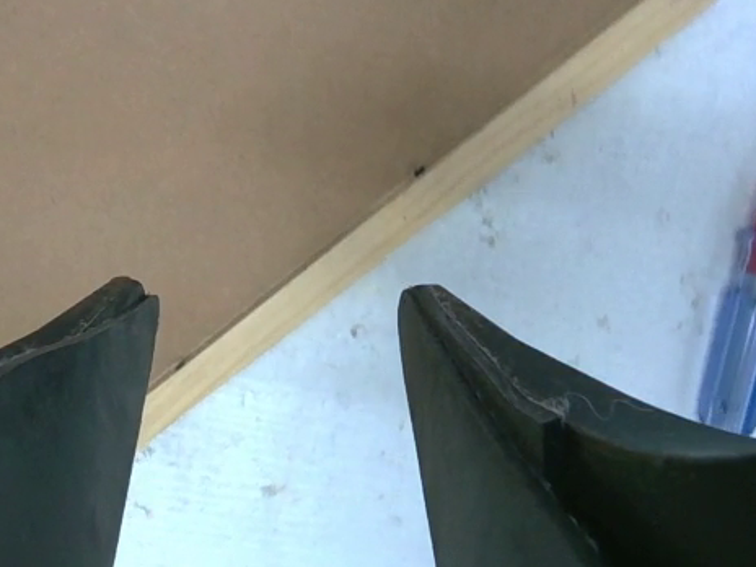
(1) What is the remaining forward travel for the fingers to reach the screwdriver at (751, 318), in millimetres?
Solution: approximately 52 mm
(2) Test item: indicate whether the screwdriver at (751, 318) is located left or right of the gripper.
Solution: right
